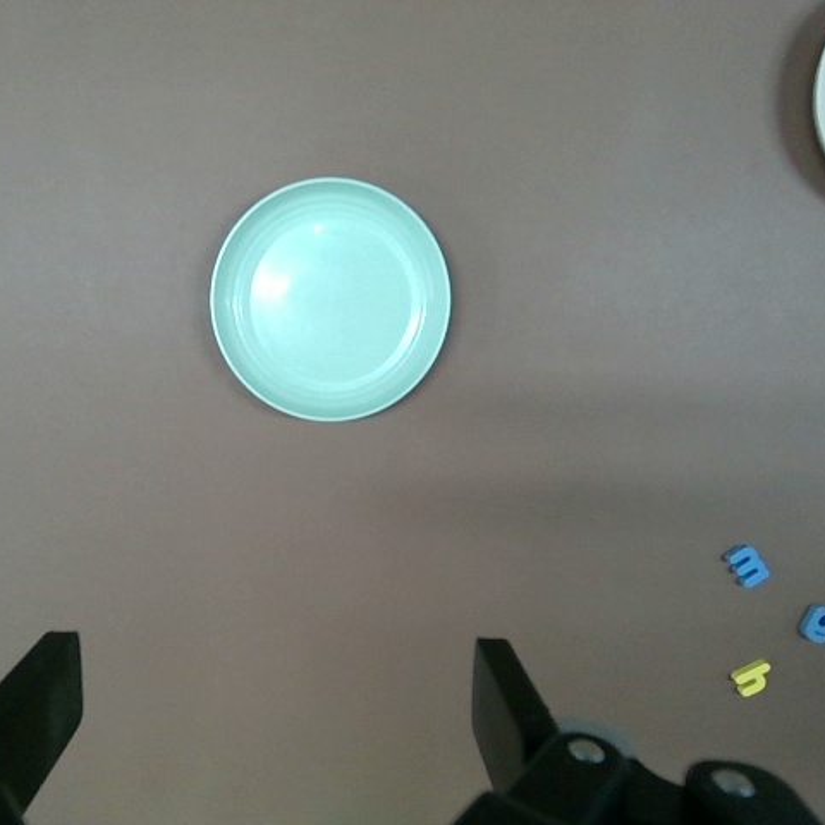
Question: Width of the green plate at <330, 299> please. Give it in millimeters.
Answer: 200 mm

